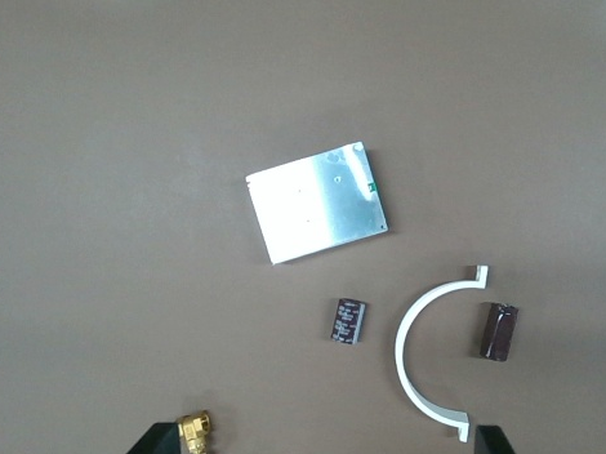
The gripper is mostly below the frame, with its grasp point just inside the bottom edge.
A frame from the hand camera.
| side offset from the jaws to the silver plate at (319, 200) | Left: 3 centimetres |
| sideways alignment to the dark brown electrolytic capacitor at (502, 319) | Right: 17 centimetres |
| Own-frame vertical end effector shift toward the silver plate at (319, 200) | Up |
